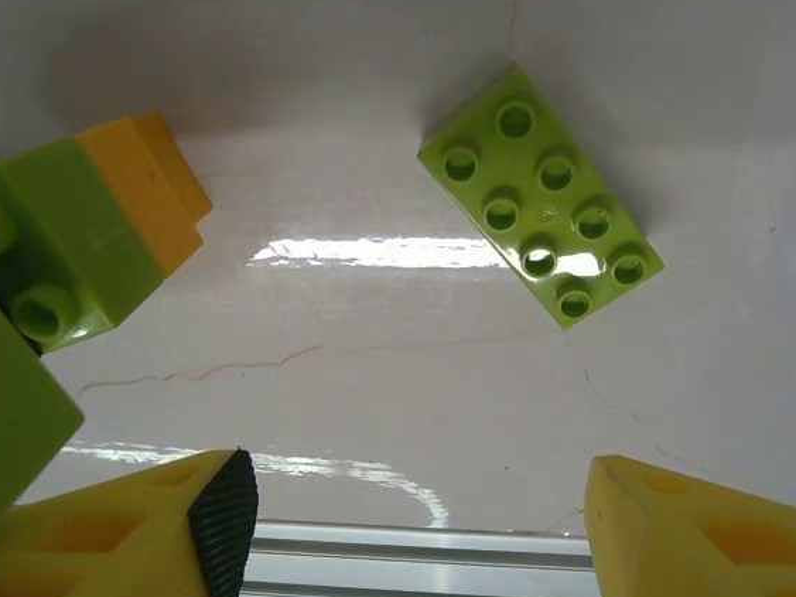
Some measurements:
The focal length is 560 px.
What is the depth gap between the gripper fingertips and the aluminium rail, along the approach direction only?
A: 2 in
B: 3 in
C: 9 in
D: 5 in
Answer: B
Measure the gap from the fingertips to the loose green eight-stud brick. I need it in inches. A rough figure will do.
Answer: 3 in
How much should the claw move across and up or down to aim at the aluminium rail?
A: 0 in right, 6 in down
B: 0 in right, 6 in up
Answer: A
